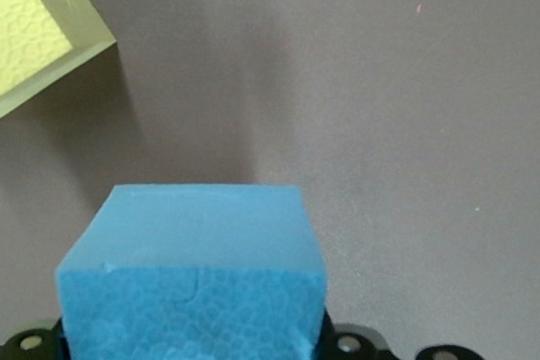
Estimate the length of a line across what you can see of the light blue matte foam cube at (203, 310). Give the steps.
Physical size ~ 5.7 cm
Edges: (62, 310), (322, 310)
Size in pixels = 322 - 62 = 260 px
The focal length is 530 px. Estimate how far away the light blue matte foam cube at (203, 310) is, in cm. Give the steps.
Depth = focal length * physical size / size in pixels = 530 * 5.7 / 260 = 11.6 cm
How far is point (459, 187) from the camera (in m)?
0.221
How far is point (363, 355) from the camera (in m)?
0.110
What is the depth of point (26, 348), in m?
0.112
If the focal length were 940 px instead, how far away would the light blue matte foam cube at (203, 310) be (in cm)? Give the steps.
Depth = focal length * physical size / size in pixels = 940 * 5.7 / 260 = 20.6 cm
